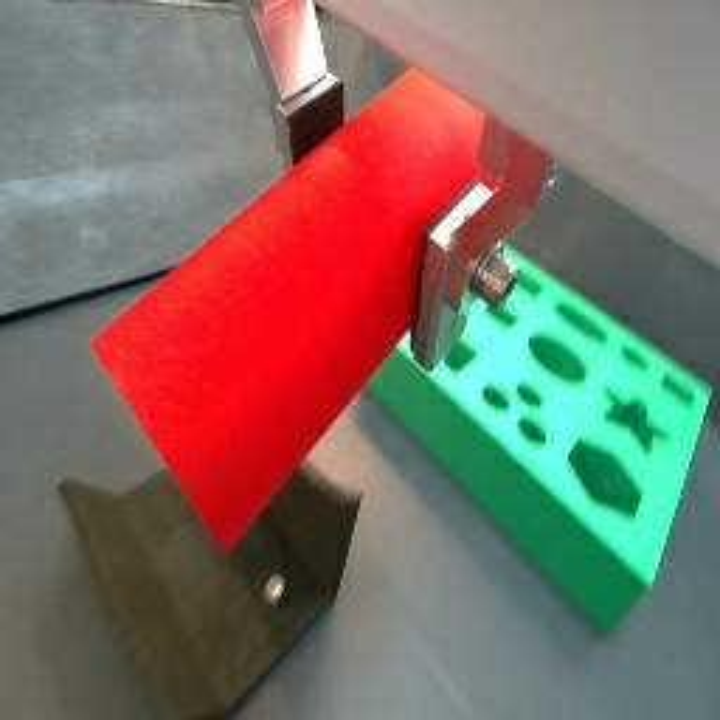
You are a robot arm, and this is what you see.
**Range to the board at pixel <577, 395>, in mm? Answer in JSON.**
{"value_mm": 355}

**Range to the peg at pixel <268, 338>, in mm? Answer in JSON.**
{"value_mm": 109}

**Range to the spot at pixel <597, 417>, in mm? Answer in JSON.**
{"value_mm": 342}

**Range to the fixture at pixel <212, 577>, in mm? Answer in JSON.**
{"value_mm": 249}

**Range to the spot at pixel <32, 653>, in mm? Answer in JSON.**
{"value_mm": 216}

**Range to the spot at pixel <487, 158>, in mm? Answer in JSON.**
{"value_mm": 118}

